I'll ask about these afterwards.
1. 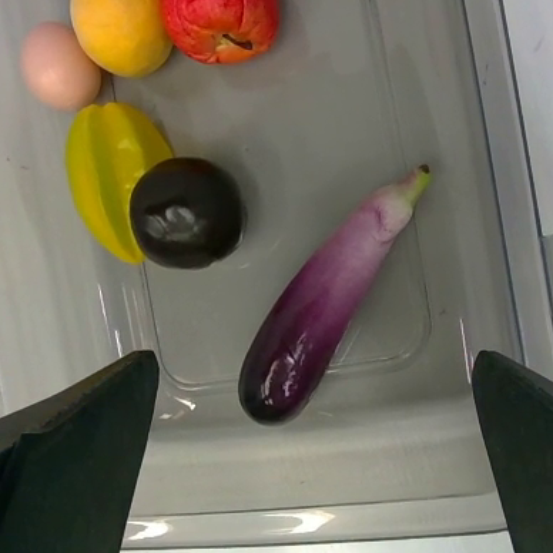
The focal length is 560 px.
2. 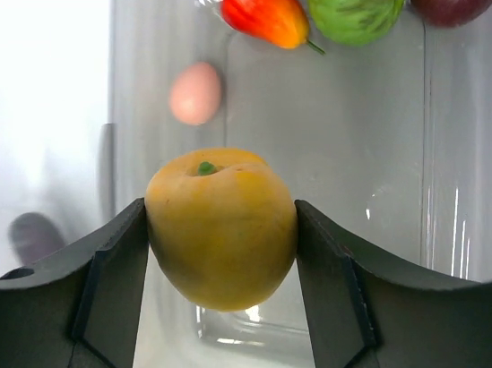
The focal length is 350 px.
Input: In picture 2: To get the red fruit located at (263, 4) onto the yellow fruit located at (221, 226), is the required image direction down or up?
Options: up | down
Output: down
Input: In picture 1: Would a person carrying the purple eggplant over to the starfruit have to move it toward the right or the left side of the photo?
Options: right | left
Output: left
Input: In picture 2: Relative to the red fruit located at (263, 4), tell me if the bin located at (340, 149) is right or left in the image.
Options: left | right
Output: right
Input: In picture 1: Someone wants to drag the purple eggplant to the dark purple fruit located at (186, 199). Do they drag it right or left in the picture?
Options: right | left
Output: left
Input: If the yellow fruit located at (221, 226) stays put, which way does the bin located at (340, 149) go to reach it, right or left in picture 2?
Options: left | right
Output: left
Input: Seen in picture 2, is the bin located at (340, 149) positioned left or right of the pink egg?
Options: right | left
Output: right
